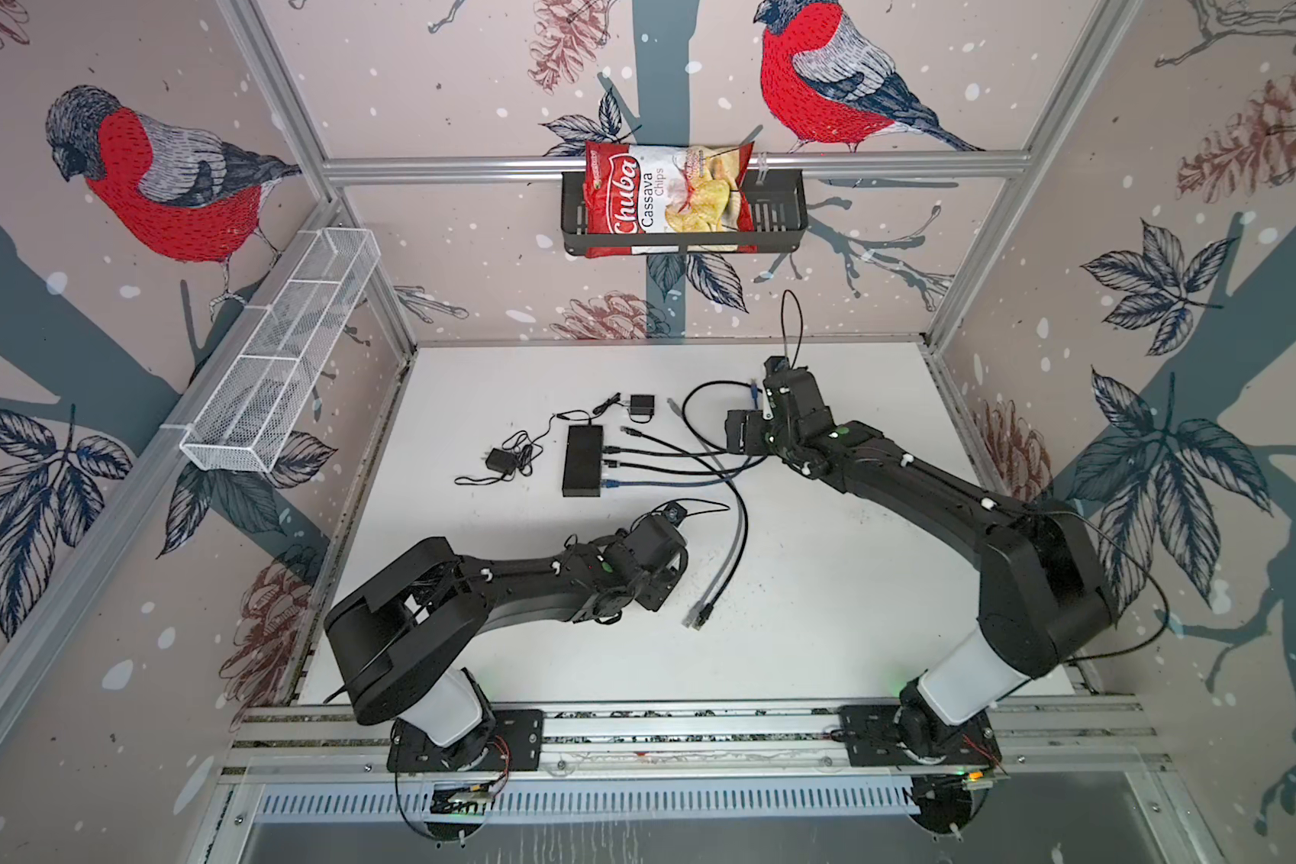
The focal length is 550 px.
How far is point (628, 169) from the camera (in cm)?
89.4
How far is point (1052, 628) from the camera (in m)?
0.454
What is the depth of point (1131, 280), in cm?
76.7
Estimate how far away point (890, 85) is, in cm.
89.9
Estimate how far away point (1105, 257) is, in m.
0.814
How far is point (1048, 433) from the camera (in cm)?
95.8
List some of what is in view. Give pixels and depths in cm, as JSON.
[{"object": "red cassava chips bag", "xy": [627, 188], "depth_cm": 90.7}, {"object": "white wire mesh shelf", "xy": [282, 348], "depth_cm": 80.8}, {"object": "grey ethernet cable", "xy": [689, 611], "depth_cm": 85.7}, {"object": "aluminium base rail", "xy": [1049, 745], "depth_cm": 74.3}]
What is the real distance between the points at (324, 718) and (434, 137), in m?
0.905
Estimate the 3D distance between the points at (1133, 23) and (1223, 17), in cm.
16.2
